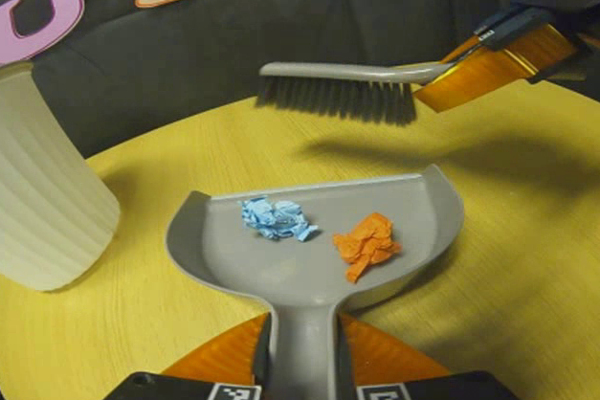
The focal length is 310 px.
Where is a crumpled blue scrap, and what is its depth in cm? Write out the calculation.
Pixel: (276, 217)
Endpoints: (241, 214), (314, 226)
Size in pixels = sqrt((314 - 241)^2 + (226 - 214)^2) = 74 px
True size: about 5.1 cm
Distance = focal length * true size / size in pixels = 310 * 5.1 / 74 = 21.4 cm
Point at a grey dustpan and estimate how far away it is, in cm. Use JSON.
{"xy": [311, 254], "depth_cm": 19.0}
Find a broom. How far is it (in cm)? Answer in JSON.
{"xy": [340, 85], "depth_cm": 20.6}
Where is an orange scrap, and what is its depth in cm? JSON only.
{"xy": [366, 241], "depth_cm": 17.8}
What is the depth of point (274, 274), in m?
0.183
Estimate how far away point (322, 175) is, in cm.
26.6
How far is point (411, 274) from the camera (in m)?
0.139
